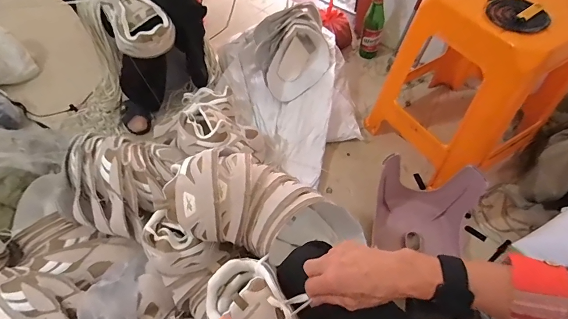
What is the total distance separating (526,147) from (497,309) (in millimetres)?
864

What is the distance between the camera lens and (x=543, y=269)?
13.28 inches

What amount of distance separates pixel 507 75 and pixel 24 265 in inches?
42.86

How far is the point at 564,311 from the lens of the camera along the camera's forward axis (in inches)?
12.12

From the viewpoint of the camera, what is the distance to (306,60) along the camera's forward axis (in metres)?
1.17

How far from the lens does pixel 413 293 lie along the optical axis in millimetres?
361

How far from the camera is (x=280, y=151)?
1055 millimetres

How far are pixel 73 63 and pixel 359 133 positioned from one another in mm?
1188

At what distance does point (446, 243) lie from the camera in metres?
0.95

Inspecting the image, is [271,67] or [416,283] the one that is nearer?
[416,283]

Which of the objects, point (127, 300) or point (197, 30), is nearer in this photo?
point (127, 300)

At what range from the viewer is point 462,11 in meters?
0.70

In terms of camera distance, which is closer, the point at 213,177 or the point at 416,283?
the point at 416,283

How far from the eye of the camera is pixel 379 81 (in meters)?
1.33

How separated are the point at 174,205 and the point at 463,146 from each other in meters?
0.75

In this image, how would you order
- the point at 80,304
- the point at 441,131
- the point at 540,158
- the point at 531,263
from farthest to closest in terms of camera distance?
the point at 441,131, the point at 540,158, the point at 80,304, the point at 531,263

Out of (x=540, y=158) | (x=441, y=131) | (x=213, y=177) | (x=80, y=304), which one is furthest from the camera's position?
(x=441, y=131)

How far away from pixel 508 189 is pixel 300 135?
0.67m

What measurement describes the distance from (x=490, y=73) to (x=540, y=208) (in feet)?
1.75

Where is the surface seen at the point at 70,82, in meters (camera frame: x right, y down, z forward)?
(-0.837, -0.300, 1.326)

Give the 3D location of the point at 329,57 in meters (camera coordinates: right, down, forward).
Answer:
(0.153, -0.346, 1.145)

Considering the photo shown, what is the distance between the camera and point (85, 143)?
0.80 meters

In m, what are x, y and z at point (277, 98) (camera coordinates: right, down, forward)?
(-0.019, -0.196, 1.078)
